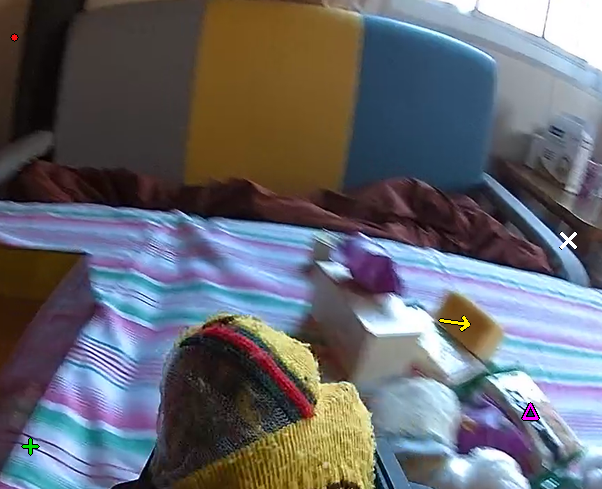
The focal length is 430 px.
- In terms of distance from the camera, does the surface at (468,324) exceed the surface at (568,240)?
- No
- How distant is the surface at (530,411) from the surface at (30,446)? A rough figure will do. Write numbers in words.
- Thirty-six centimetres
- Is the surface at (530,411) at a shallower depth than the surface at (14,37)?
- Yes
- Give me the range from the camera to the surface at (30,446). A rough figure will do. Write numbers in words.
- Twenty centimetres
